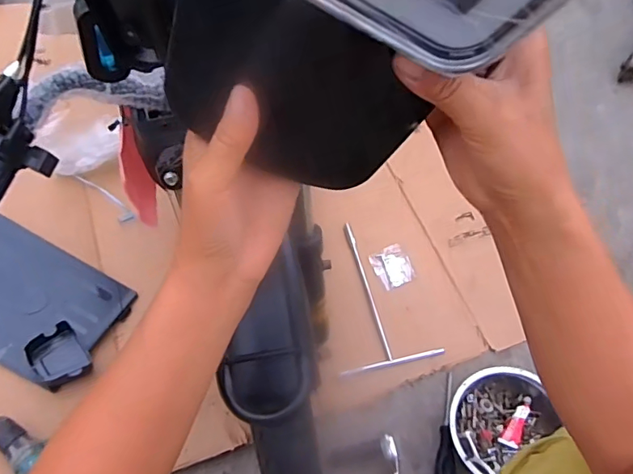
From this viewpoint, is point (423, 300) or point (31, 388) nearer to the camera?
point (31, 388)

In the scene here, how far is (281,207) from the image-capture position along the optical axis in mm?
332

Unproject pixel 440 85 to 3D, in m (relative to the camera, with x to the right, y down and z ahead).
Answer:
(0.062, -0.075, 0.259)

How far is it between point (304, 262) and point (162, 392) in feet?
0.867

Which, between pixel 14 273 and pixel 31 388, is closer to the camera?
pixel 31 388

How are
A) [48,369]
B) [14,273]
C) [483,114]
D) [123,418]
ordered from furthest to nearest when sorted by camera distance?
[14,273] → [48,369] → [123,418] → [483,114]

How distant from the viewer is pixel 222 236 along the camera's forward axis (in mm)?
305

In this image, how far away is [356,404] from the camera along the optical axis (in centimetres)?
79.5

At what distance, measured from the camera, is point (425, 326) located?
87.6cm

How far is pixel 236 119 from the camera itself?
0.903 feet

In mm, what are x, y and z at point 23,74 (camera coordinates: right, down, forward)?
(-283, -154, 488)

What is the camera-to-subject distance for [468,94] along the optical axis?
0.258m

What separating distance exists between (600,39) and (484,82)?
120.5cm

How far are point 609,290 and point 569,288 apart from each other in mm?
23

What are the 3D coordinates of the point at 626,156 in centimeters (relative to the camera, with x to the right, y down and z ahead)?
(64.5, -16.3, 106.7)

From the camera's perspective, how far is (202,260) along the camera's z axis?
30.7cm

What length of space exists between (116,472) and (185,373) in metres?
0.074

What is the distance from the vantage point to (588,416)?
333 millimetres

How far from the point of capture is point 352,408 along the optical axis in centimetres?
79.3

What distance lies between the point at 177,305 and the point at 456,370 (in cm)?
64.2

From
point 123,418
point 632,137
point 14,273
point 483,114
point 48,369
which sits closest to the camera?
point 483,114

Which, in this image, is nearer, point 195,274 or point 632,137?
point 195,274

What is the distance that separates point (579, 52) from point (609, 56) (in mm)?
66
